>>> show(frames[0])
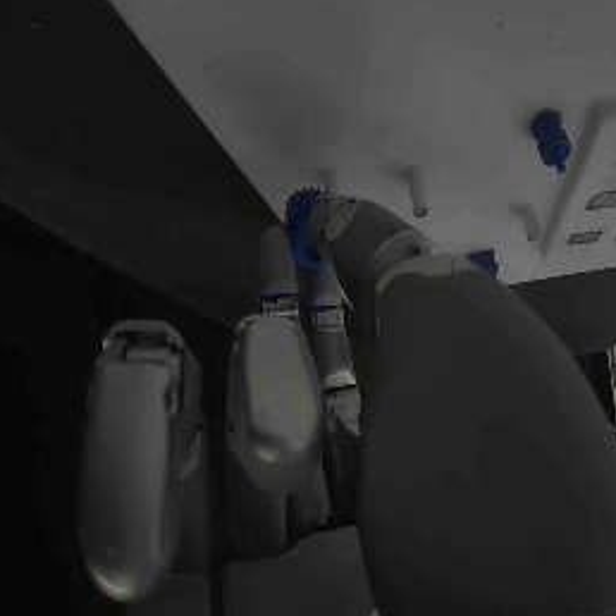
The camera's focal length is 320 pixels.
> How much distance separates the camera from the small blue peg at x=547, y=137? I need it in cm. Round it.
10 centimetres.
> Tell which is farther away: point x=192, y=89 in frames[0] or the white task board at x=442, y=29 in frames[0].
Point x=192, y=89 in frames[0].
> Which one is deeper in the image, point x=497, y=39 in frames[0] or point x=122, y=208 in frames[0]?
Point x=122, y=208 in frames[0].
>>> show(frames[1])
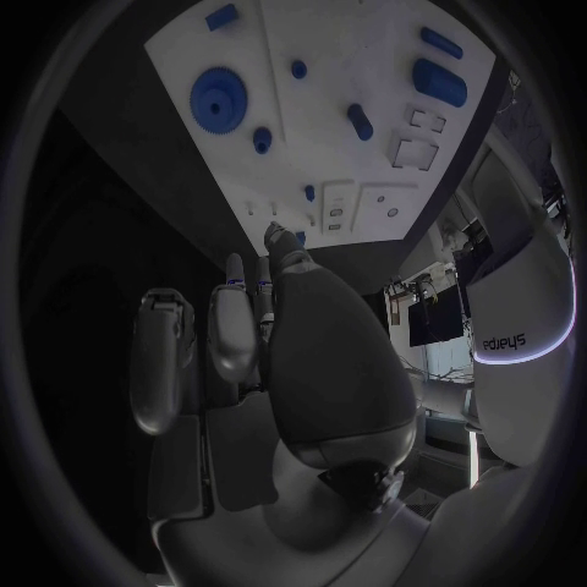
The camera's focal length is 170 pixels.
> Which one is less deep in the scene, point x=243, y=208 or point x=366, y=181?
Point x=366, y=181.
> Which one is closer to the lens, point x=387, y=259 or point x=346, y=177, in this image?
Point x=346, y=177.
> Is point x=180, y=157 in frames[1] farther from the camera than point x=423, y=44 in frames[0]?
Yep.
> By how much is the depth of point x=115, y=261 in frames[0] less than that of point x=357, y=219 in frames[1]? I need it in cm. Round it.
8 centimetres.
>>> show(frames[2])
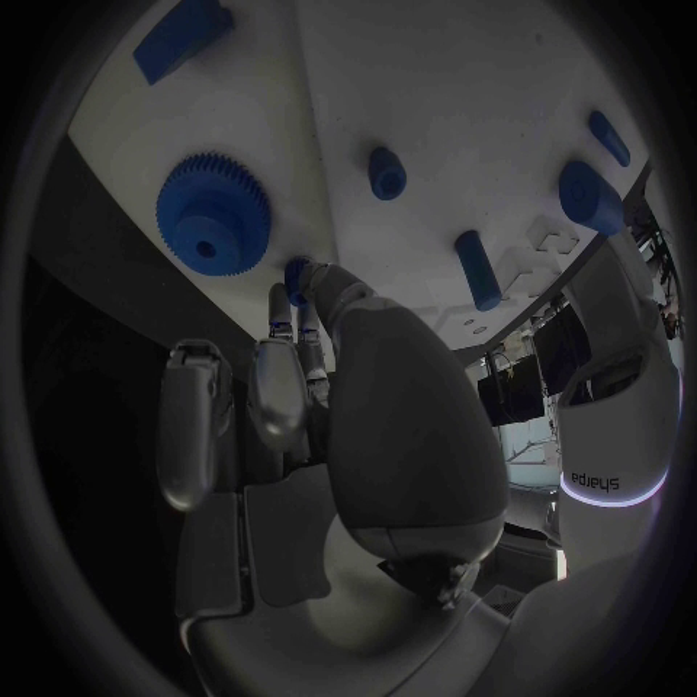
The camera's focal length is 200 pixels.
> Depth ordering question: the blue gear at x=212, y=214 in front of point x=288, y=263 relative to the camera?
Yep.
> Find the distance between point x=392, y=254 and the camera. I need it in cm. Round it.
11 centimetres.
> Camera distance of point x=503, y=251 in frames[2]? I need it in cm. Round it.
12 centimetres.
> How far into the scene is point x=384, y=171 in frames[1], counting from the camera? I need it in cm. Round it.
20 centimetres.
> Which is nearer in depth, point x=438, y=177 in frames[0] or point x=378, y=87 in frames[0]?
Point x=378, y=87 in frames[0].
